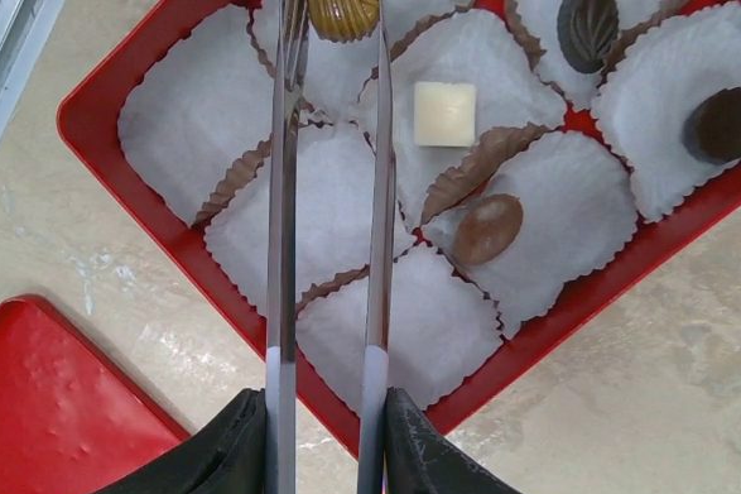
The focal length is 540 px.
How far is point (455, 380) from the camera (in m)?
0.265
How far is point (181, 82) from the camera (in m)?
0.245
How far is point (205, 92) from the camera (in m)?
0.248
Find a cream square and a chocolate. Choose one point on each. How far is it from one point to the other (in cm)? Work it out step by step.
Cream square: pixel (443, 100), depth ~ 23.8 cm
Chocolate: pixel (721, 120), depth ~ 23.0 cm
Gap in the image plane ~ 11.9 cm
Depth gap = 23.8 - 23.0 = 0.8 cm
Total distance = sqrt(gap in the image plane**2 + depth gap**2) = sqrt(11.9**2 + 0.8**2) = 11.9 cm
